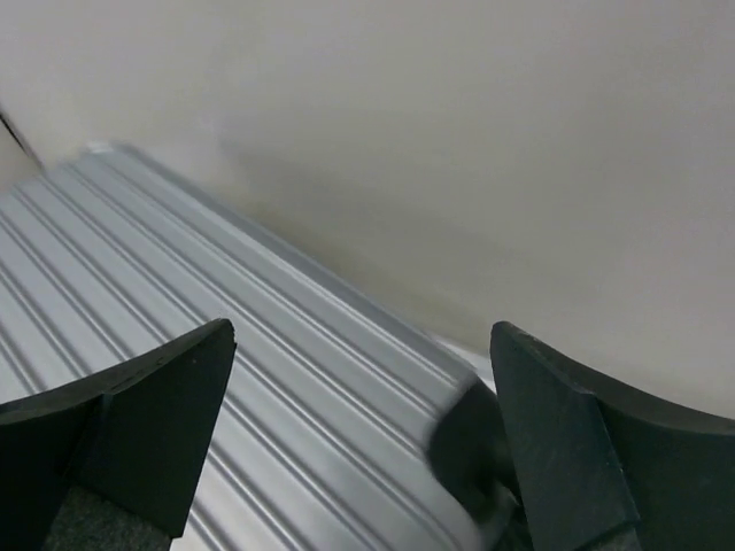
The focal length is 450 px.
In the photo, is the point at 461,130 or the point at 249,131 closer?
the point at 461,130

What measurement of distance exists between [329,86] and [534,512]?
319 mm

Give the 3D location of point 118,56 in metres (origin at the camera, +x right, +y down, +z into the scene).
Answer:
(-0.259, -0.216, 0.446)

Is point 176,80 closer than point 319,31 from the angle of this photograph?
No

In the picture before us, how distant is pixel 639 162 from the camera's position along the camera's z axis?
0.261m

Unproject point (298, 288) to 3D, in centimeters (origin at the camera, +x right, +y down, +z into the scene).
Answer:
(-5.0, 1.0, 28.5)

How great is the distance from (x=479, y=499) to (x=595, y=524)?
0.137 m

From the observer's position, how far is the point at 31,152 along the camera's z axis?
746 mm

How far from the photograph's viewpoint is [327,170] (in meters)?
0.416

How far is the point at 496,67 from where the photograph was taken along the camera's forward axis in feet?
0.872

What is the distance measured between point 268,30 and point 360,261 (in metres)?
0.241

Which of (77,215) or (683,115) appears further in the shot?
(77,215)

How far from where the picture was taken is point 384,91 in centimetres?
32.1

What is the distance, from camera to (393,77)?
0.309m

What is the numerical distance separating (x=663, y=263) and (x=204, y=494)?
310mm

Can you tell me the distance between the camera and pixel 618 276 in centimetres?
32.9

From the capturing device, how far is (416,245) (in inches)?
16.75
